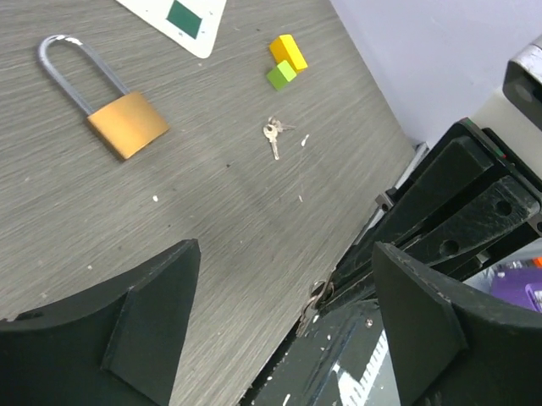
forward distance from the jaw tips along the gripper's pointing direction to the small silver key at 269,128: 28.3 centimeters
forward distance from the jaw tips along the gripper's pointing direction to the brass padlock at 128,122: 17.5 centimeters
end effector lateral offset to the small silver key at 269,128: left 2.3 centimeters
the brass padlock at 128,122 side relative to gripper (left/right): left
